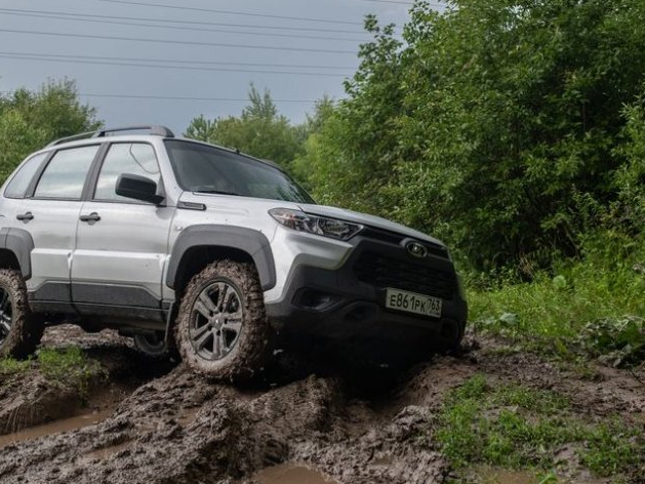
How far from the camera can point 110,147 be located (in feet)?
22.1

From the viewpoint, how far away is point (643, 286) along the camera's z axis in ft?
27.1

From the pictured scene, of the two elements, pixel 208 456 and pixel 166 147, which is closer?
pixel 208 456

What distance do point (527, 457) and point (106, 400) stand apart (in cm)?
339

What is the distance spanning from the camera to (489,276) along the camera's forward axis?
1215 cm

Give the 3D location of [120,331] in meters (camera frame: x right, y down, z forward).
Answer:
(-1.66, 0.74, 6.65)

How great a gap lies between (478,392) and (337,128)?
579 inches

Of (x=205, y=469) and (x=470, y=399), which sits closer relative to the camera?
(x=205, y=469)

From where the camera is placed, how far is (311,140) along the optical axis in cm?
5308

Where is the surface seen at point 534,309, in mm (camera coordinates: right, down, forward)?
(2188, 693, 8324)

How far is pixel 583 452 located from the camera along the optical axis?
3.82 m

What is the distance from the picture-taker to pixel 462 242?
12650 mm

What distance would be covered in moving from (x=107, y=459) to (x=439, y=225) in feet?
30.0

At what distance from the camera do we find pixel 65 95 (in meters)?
58.7

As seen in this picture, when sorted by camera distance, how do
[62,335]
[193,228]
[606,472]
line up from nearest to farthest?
[606,472], [193,228], [62,335]

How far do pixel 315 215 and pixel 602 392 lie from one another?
2253 millimetres

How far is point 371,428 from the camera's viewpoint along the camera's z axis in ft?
14.9

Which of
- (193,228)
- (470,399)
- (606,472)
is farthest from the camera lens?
(193,228)

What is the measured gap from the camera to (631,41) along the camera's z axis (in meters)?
11.5

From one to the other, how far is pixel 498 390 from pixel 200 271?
7.20 ft

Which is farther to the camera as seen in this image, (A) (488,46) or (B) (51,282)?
(A) (488,46)

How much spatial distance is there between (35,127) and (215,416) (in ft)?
176

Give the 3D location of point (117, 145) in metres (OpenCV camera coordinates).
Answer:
(-1.70, -0.80, 6.68)
